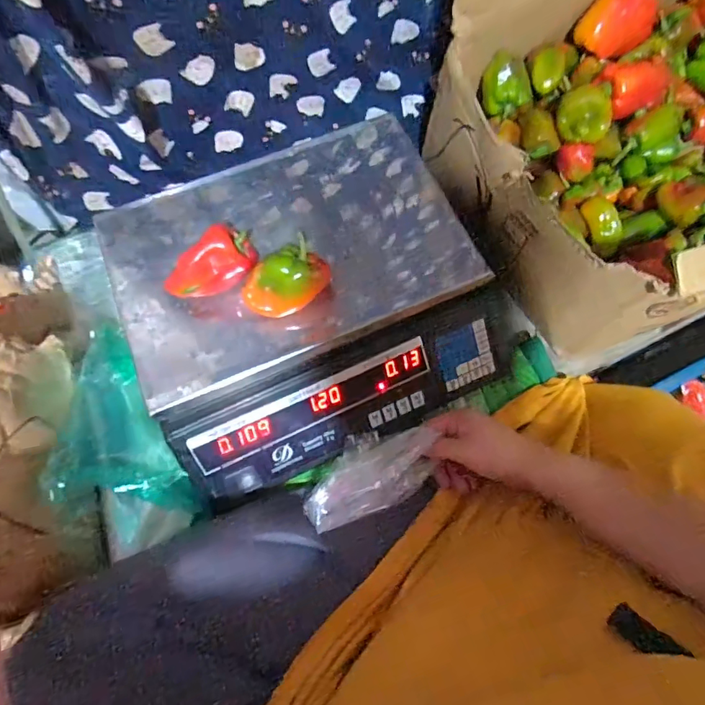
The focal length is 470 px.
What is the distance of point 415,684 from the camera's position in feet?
1.08

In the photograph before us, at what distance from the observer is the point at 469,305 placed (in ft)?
1.50

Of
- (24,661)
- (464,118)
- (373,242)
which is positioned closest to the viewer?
(24,661)

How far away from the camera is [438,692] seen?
0.32 metres

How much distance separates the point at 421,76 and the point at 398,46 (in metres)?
0.06

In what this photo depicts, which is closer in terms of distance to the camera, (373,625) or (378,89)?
(373,625)

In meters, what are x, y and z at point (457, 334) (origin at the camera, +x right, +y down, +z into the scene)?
(0.107, -0.018, 0.467)

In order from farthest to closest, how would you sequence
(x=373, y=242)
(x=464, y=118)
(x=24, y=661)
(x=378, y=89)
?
(x=373, y=242) > (x=378, y=89) > (x=464, y=118) > (x=24, y=661)

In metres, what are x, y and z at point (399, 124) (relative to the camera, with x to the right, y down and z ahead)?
(0.064, -0.304, 0.615)

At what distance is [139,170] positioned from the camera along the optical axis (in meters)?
0.50

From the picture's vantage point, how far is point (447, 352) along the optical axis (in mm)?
471

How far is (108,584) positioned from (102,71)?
444 millimetres

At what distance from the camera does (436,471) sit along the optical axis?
1.525ft

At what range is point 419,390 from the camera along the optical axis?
47.8 cm

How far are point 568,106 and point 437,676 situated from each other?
0.58m

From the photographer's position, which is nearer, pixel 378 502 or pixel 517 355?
pixel 378 502

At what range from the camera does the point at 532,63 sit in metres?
0.53

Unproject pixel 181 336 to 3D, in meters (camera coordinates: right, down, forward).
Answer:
(-0.154, -0.015, 0.431)

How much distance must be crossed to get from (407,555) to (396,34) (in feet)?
1.80

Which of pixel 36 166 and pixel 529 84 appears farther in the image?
pixel 529 84

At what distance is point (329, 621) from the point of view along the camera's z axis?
0.36 meters

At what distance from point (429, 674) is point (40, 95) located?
0.56m

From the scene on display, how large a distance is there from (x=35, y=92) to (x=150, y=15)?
117mm
